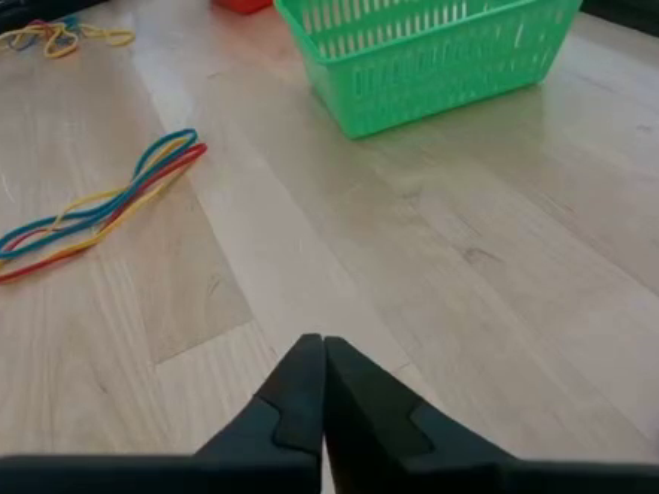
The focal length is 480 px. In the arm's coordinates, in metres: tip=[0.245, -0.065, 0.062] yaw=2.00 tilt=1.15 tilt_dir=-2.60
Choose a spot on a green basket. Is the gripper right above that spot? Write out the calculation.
Green basket: pixel (409, 58)
Going straight down, the gripper lands at: (365, 476)
Error right in the picture ≈ 0.052 m
Error up in the picture ≈ 0.190 m
Picture right, in the arm's axes = (cos(yaw), sin(yaw)) = (cos(2.00), sin(2.00)) = (-0.416, 0.909)
Picture up, in the arm's axes = (-sin(yaw), cos(yaw)) = (-0.909, -0.416)
Move = error right * picture right + error up * picture up = 0.052 * (-0.416, 0.909) + 0.190 * (-0.909, -0.416) = (-0.194, -0.032) m
Goal = tip + move = (0.245, -0.065) + (-0.194, -0.032) = (0.051, -0.097) m
Length of the move = sqrt((-0.194)^2 + (-0.032)^2) = 0.197 m
Lined up (within 0.02 m)? 0.197 >= 0.02, so no
